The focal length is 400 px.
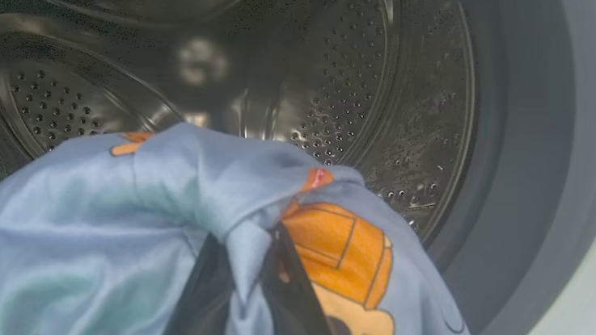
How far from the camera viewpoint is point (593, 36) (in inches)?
4.74

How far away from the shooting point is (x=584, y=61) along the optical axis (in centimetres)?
12.3

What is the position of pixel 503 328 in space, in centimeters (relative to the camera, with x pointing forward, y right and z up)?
(17.8, 8.7, -6.9)

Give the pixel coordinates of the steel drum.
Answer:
(226,25)

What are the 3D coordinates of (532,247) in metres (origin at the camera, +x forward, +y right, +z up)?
(0.160, 0.089, -0.031)

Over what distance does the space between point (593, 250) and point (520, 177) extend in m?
0.049

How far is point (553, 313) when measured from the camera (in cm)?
18.4

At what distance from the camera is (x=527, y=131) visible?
147 mm

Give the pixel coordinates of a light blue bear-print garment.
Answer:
(105, 227)

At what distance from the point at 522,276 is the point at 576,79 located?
0.080 metres

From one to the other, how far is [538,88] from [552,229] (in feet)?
0.178

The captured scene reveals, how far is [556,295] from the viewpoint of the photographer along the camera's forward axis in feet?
0.585

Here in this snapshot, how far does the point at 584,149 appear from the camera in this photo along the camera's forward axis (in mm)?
141

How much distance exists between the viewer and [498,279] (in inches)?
6.79

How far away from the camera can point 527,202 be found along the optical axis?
0.515 ft
